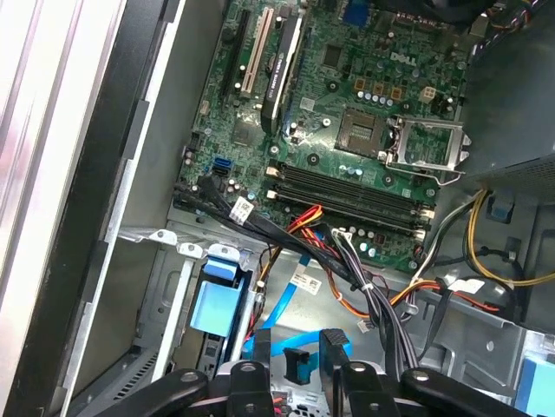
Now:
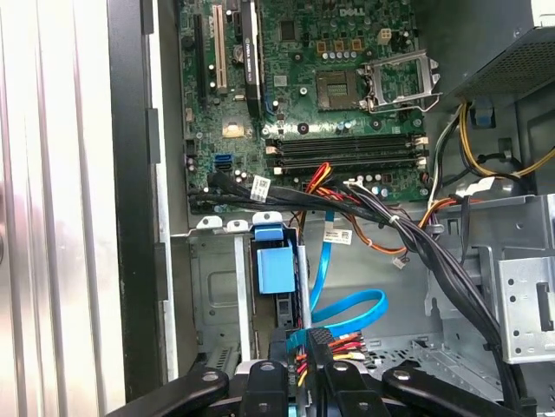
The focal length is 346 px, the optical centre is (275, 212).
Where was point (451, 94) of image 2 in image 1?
[473, 177]
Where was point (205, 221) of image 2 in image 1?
[160, 234]
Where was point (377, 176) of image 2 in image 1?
[370, 234]
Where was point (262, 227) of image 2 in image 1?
[216, 259]
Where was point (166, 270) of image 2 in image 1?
[100, 272]
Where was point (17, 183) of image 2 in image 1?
[17, 117]
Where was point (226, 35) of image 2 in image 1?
[269, 40]
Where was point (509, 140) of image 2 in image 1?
[518, 242]
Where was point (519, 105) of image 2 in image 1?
[541, 211]
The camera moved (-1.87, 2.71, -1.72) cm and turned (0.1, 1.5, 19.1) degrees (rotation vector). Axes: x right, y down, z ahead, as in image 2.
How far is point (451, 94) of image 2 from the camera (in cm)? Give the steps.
In image 1: (473, 177)
Lens distortion: small
With the camera's turn undone = (473, 177) rotated by (-0.1, -1.5, -19.1) degrees = (439, 118)
Shift in y = 118 - 94 = 24 px
Pixels from centre = 118 - 212 = -94 px
Depth = (focal length · move down - pixels from centre · move ahead) / shift = (346 · 2.71 - (-94) · (-1.72)) / 24 = (937.66 - 161.68) / 24 = 775.98 / 24 = 32.3 cm
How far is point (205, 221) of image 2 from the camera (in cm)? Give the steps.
In image 1: (160, 234)
Lens distortion: small
With the camera's turn undone = (160, 234) rotated by (-0.1, -1.5, -19.1) degrees = (164, 273)
Shift in y = 273 - 221 = 52 px
Pixels from centre = 273 - 212 = 61 px
Depth = (focal length · move down - pixels from centre · move ahead) / shift = (346 · 2.71 - 61 · (-1.72)) / 52 = (937.66 - (-104.92)) / 52 = 1042.58 / 52 = 20.0 cm
